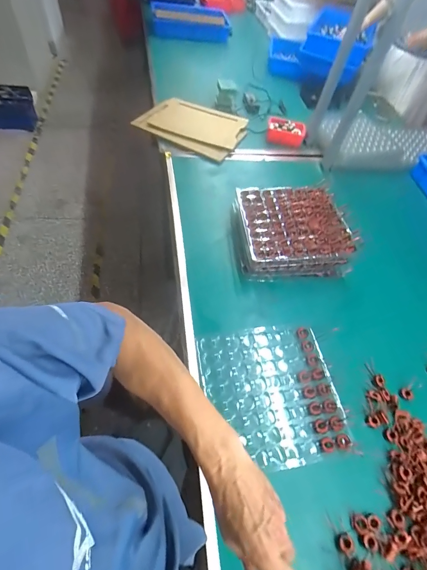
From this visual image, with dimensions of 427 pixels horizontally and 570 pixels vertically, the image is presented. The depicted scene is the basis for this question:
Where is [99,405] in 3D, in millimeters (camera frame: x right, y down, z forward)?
(-364, 387, 920)

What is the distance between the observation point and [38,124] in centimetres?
213.0

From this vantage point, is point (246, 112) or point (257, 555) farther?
point (246, 112)

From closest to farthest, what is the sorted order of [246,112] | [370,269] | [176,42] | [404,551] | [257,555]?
[257,555]
[404,551]
[370,269]
[246,112]
[176,42]

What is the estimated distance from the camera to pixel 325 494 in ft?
1.699

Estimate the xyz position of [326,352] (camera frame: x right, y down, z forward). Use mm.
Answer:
(262, 158, 669)

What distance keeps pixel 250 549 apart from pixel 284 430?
322 mm

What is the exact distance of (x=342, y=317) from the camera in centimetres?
76.5

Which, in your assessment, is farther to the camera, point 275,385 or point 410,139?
point 410,139

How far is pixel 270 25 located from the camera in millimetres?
2002

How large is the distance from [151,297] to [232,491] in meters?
1.292

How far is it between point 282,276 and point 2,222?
1663mm

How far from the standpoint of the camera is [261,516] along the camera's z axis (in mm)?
286

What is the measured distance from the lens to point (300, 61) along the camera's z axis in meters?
1.624

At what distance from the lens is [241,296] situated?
769 millimetres

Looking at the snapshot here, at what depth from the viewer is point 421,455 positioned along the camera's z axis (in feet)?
1.844

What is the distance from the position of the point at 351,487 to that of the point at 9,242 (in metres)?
1.818

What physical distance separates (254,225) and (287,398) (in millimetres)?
448

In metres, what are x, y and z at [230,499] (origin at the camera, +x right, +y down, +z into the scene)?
(0.017, 0.219, 0.291)

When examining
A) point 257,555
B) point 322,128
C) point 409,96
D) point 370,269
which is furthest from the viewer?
point 409,96

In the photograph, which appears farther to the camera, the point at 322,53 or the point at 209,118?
the point at 322,53

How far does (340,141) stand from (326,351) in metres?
0.869

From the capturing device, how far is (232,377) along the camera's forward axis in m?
0.620
